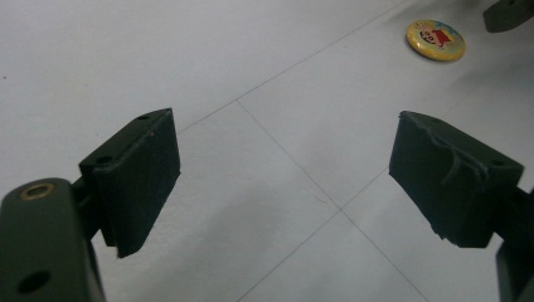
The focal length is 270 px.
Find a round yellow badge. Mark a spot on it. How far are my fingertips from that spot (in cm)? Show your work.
Where the fingertips would meet: at (279, 139), depth ≈ 10.8 cm
Round yellow badge: at (436, 40), depth ≈ 19.9 cm
Ahead = object depth - fingertip depth = 19.9 - 10.8 = 9.1 cm
Right of the fingertips ≈ 12.0 cm
Down from the fingertips ≈ -7.7 cm
Distance = sqrt(ahead^2 + right^2 + down^2) = sqrt(9.1^2 + 12.0^2 + (-7.7)^2) = 16.9 cm
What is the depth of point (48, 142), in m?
0.153
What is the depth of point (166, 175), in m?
0.096
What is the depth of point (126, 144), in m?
0.077
